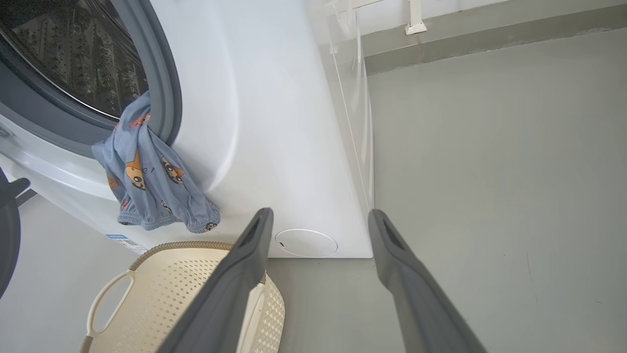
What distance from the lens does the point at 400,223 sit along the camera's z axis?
1.486 feet

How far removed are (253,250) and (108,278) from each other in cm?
79.9

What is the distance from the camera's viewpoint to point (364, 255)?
0.42m

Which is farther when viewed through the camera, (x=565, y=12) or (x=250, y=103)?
(x=565, y=12)

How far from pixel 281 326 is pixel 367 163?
0.30 m

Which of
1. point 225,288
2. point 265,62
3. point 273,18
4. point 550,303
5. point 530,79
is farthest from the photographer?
point 530,79

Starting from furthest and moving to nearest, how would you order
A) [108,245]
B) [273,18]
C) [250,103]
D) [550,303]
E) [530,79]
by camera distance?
[108,245]
[530,79]
[550,303]
[250,103]
[273,18]

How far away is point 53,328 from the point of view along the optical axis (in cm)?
55.4

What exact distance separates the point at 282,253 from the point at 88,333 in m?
0.32

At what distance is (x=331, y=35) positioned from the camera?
20.5cm

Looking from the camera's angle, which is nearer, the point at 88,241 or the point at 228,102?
the point at 228,102

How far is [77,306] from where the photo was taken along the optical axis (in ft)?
1.93

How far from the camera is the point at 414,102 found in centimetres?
67.3

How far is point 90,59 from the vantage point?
48.1cm

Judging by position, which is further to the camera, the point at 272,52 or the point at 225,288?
the point at 272,52

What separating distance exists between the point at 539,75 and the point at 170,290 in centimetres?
99.8

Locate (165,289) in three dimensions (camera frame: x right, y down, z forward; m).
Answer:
(-0.294, 0.227, 0.464)

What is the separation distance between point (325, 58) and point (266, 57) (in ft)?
0.15

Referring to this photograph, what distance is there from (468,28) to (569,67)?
0.29 meters

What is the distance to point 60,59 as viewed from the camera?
0.42 metres

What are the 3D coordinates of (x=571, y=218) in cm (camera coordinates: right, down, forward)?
(41.1, 7.1, 36.4)

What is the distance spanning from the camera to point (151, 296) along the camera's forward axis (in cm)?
44.1

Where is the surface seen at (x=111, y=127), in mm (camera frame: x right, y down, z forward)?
(-327, -76, 376)
